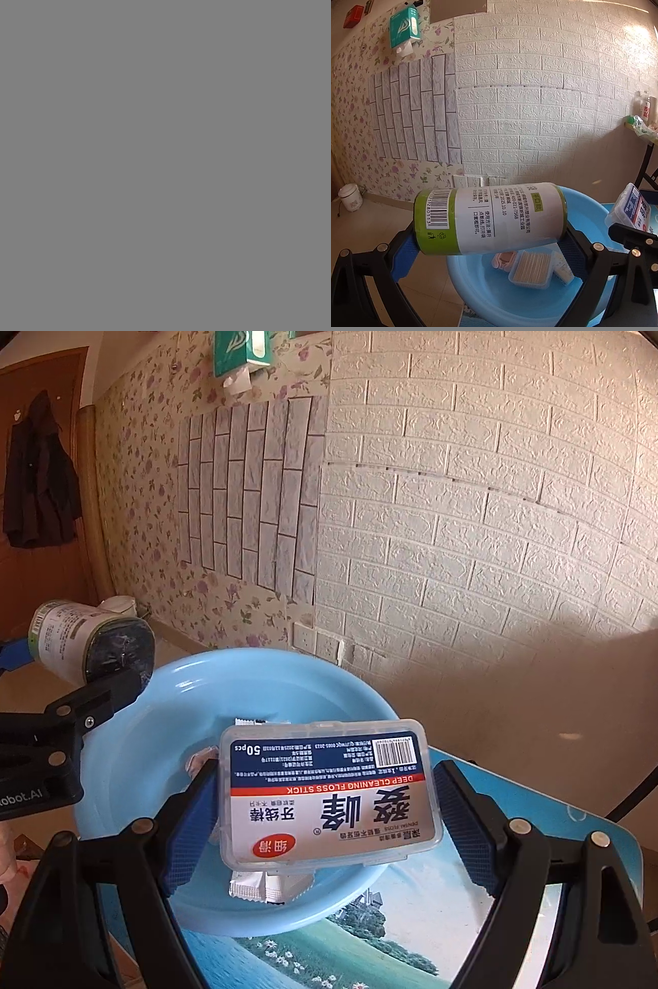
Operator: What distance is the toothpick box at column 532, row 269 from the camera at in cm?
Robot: 18.3cm.
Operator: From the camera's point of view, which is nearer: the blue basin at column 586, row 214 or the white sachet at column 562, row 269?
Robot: The white sachet.
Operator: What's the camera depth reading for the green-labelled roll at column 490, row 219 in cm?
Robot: 8.1cm.
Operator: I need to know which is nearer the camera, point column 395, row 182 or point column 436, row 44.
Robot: Point column 436, row 44.
